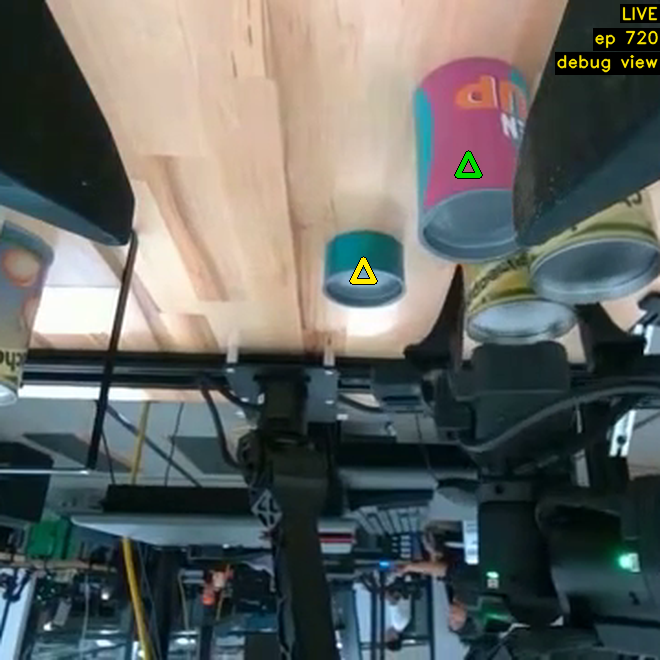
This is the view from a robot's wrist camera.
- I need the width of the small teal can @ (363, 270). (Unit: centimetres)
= 6.1
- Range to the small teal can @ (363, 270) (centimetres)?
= 43.7
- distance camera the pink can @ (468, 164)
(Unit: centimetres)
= 27.4
